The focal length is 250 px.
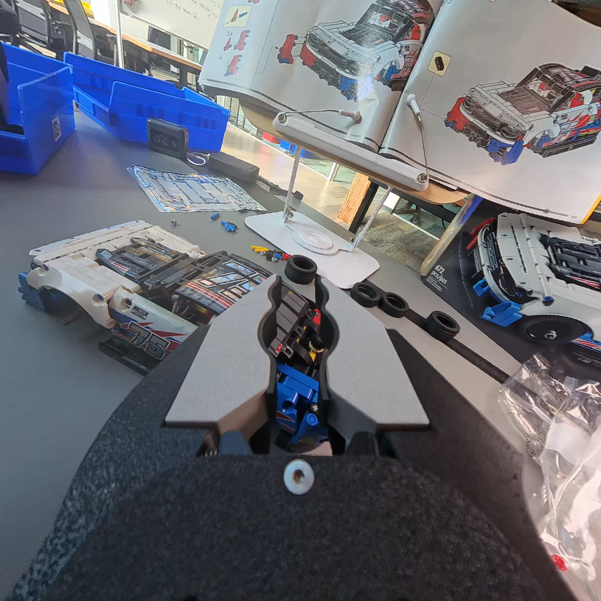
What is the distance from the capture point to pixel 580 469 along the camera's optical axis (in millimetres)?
201

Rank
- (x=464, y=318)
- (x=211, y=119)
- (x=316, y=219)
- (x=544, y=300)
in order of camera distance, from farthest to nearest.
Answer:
(x=211, y=119), (x=316, y=219), (x=464, y=318), (x=544, y=300)

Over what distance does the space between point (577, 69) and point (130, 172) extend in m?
0.620

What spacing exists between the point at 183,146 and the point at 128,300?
1.703ft

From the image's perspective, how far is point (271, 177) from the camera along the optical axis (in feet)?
10.068

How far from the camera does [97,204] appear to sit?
0.340 meters

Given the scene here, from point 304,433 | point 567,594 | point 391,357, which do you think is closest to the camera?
point 567,594

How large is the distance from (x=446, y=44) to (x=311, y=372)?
382mm

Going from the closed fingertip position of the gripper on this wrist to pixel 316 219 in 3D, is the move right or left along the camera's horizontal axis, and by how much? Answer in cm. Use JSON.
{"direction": "right", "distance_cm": 3.7}

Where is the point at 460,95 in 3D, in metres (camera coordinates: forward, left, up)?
(0.288, -0.183, 0.234)

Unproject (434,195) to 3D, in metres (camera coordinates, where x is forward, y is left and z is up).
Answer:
(0.319, -0.169, 0.132)

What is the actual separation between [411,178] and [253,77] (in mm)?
230

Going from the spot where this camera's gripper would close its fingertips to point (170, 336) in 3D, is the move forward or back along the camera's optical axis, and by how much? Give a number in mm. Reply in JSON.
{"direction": "forward", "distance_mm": 27}

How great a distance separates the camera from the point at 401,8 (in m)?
0.280

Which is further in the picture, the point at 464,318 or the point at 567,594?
the point at 464,318

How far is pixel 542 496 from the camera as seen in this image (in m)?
0.196

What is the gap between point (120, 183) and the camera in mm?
401

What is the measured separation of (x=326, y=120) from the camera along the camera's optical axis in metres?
0.319

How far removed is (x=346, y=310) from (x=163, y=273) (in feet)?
0.554

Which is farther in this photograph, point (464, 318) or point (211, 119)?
point (211, 119)

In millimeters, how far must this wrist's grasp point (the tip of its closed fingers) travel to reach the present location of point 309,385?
77

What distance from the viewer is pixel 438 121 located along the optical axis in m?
0.296

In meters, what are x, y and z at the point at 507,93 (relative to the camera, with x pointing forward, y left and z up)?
(0.282, -0.231, 0.232)

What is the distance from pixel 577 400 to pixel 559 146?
11.13 inches

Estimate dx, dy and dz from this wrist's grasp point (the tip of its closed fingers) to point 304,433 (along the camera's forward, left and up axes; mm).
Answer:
(8, -3, -99)

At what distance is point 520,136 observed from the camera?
0.289 m

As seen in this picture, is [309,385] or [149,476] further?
[309,385]
